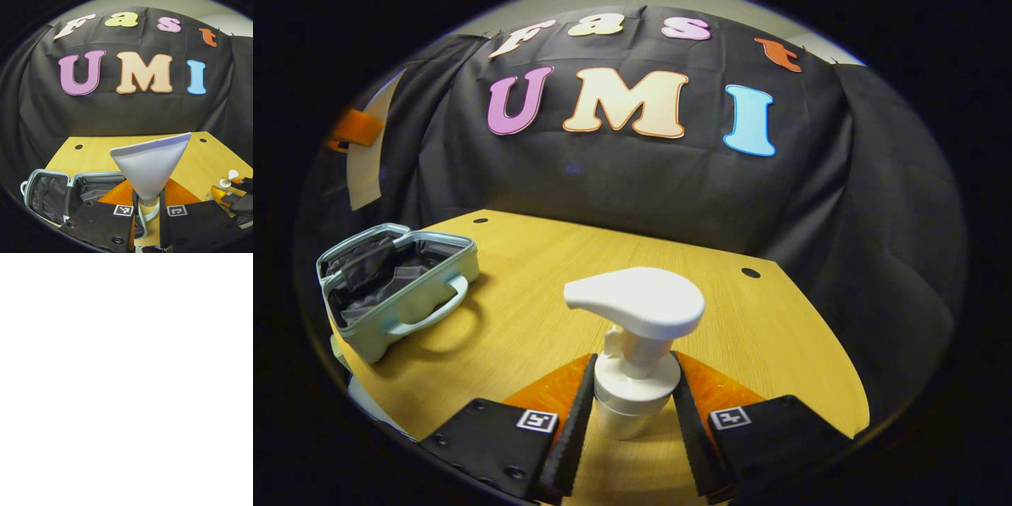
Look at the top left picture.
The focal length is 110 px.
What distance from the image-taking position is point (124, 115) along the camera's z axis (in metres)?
0.700

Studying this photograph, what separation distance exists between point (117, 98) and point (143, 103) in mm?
163

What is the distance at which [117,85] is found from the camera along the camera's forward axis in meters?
0.619

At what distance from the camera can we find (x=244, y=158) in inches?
19.77

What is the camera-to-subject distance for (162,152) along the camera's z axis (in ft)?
0.249

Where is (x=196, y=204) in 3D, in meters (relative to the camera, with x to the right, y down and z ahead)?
(0.049, 0.070, 0.054)

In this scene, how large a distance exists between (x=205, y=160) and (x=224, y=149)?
0.731 ft

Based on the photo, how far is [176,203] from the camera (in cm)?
6.5

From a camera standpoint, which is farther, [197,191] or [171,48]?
[171,48]

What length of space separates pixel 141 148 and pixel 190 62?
811mm

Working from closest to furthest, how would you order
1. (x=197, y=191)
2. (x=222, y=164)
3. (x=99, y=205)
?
1. (x=99, y=205)
2. (x=197, y=191)
3. (x=222, y=164)

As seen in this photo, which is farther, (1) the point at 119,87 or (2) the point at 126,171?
(1) the point at 119,87

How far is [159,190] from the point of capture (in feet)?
0.278

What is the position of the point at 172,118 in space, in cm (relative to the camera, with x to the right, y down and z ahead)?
(31.0, -6.3, 71.6)

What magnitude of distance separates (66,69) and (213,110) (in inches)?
44.68

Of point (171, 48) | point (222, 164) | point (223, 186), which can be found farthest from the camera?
point (171, 48)

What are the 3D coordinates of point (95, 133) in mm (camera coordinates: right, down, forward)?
(-216, 55, 754)

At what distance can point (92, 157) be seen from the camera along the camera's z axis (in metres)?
0.572

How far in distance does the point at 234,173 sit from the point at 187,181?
219 mm

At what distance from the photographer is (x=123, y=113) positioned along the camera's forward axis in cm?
69.3

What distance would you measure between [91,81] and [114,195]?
65.9 cm

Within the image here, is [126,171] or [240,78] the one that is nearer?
[126,171]

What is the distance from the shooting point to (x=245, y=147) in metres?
0.501
